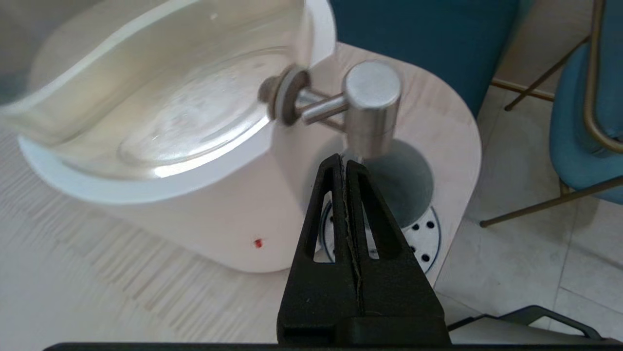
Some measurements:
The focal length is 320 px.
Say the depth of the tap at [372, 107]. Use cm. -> 11.8 cm.
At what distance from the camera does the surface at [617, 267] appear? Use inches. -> 37.3 in.
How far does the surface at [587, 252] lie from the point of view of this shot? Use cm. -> 97.4 cm.
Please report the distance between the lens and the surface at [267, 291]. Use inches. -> 14.6 in.
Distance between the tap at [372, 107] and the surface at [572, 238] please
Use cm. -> 121.3 cm.
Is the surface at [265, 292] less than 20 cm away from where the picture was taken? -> No.
